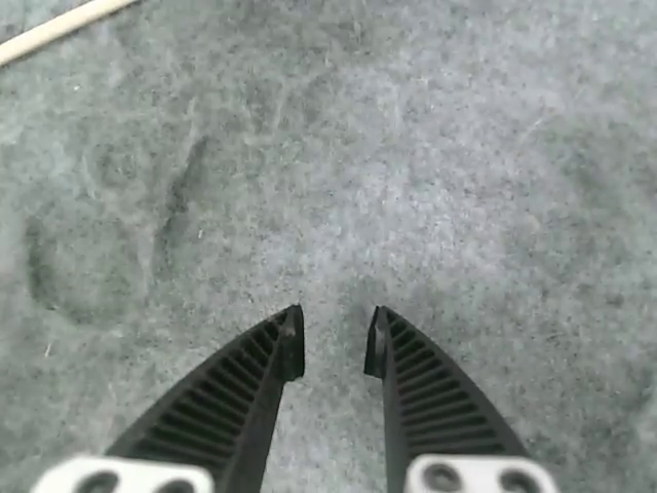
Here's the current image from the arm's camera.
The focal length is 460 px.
Relative to the camera, the point at x=603, y=285 sits at a depth of 14.8cm.
In this image, the depth of the point at x=39, y=86 is roughly 17.4cm.
The point at x=407, y=287 and the point at x=260, y=334 are 5.6cm apart.
